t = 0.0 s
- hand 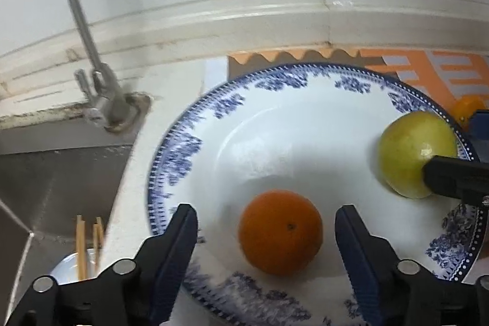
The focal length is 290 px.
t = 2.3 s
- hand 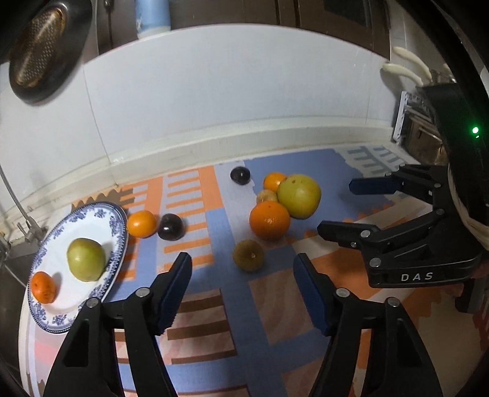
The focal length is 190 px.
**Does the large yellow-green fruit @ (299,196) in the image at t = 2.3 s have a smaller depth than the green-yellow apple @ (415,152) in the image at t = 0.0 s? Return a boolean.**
False

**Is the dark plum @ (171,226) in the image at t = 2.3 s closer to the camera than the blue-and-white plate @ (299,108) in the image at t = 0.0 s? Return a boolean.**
True

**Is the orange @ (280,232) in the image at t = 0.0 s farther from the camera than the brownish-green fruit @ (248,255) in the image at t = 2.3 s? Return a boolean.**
False

